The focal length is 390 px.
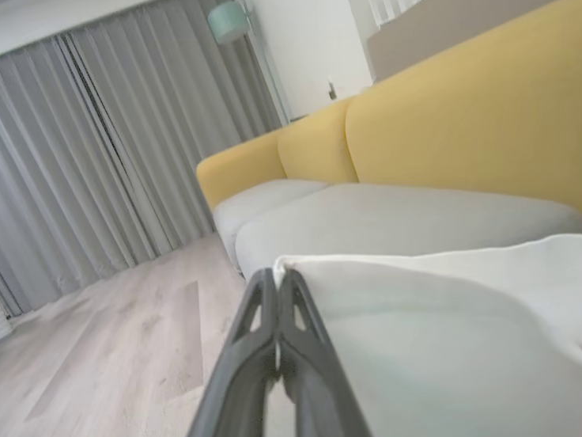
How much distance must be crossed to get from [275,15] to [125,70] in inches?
56.67

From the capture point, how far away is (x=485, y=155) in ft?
2.989

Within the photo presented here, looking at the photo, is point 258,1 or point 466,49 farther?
point 258,1

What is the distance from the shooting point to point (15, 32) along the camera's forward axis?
9.952 feet

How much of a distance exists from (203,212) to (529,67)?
3112 millimetres

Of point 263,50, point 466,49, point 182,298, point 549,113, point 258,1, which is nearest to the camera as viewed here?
point 549,113

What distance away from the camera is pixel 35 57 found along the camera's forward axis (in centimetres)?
313.3

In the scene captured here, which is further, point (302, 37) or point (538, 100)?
point (302, 37)

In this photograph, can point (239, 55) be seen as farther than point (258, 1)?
Yes

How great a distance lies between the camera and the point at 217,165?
2.714 metres

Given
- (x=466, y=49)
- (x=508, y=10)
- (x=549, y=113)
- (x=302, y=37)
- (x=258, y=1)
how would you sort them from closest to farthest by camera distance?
(x=549, y=113) → (x=466, y=49) → (x=508, y=10) → (x=302, y=37) → (x=258, y=1)

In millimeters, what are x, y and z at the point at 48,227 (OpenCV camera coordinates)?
(-2129, 76, 3283)

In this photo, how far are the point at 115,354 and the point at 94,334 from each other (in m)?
0.450

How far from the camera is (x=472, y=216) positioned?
74.5 centimetres

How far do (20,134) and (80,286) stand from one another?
1381 millimetres

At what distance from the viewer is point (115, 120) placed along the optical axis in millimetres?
3331

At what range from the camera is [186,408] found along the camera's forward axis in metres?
1.072

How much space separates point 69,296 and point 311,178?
8.002 feet

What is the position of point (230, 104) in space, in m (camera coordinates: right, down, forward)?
(-0.546, -1.026, 3.545)

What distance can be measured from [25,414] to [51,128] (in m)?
2.583

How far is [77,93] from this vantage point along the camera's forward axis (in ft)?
10.624

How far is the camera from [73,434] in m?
1.141

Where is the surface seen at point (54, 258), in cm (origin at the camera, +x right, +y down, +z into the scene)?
(-210.5, 35.3, 331.7)
